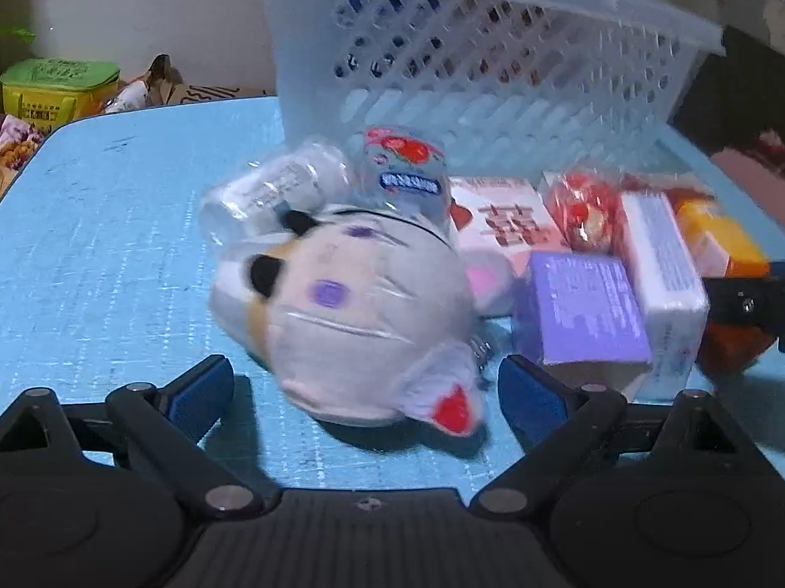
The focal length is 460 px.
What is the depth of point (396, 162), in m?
0.20
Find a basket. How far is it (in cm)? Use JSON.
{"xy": [532, 66], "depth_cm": 20.3}
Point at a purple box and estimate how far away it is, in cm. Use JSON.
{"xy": [577, 318], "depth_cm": 13.7}
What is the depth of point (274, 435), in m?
0.14
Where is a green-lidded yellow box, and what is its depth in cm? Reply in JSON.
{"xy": [49, 94], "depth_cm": 74.2}
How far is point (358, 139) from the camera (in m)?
0.22
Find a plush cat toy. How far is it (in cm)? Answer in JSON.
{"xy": [356, 307], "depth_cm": 11.9}
